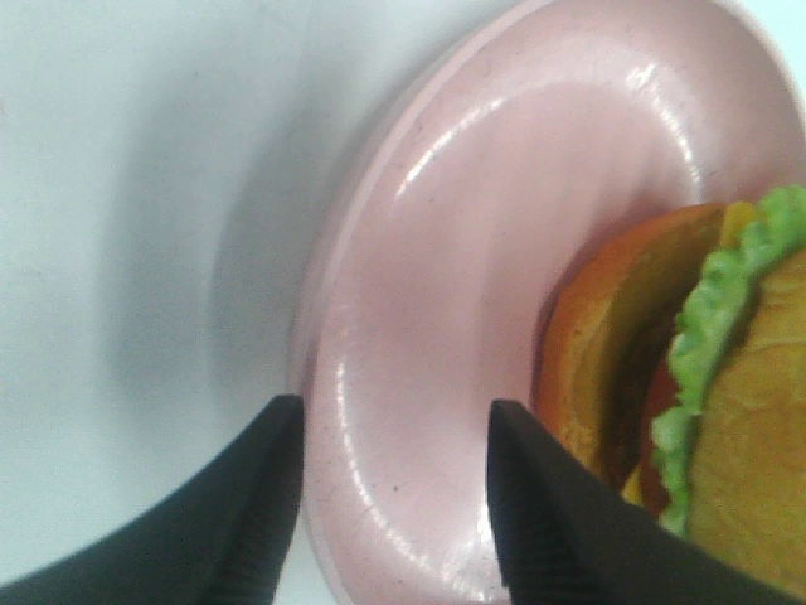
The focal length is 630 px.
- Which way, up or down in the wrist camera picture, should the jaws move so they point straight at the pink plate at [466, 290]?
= up
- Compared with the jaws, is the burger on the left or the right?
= right
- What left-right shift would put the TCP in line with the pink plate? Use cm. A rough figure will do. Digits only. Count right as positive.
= +2
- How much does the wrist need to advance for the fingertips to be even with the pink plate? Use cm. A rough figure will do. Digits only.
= 5
